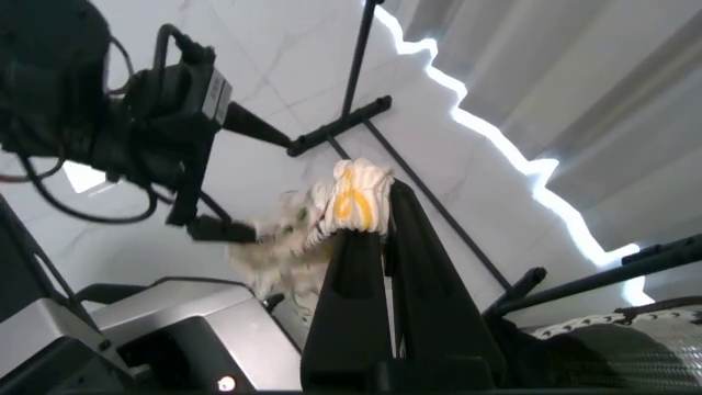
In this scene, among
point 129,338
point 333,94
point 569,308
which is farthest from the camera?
point 333,94

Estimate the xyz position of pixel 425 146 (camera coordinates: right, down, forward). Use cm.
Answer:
(25.9, -16.8, 116.3)

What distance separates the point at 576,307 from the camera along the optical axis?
100.6cm

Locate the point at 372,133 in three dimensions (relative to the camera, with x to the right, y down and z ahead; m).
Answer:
(0.084, -0.208, 1.146)

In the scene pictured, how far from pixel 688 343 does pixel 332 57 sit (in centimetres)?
118.4

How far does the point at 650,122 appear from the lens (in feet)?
2.738

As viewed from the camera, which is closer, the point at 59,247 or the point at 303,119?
the point at 59,247

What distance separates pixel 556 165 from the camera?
3.629ft

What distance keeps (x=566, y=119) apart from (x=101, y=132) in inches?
43.90

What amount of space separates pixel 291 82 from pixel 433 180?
56.9 centimetres

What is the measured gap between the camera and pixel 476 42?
3.708 feet

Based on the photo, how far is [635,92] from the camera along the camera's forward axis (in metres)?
0.839

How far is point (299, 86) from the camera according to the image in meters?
1.180

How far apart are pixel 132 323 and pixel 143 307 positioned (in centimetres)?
2.9

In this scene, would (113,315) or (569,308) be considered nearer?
(113,315)

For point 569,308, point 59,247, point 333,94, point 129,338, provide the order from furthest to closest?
point 333,94, point 569,308, point 59,247, point 129,338

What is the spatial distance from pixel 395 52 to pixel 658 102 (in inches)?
31.80

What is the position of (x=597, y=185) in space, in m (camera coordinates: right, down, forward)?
(0.734, -0.034, 1.018)

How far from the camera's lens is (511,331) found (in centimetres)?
48.6

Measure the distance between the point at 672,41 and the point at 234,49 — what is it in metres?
1.188

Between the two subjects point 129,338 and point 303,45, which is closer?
point 129,338

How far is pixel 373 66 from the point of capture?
49.98 inches

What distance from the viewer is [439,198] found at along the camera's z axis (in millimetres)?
1093
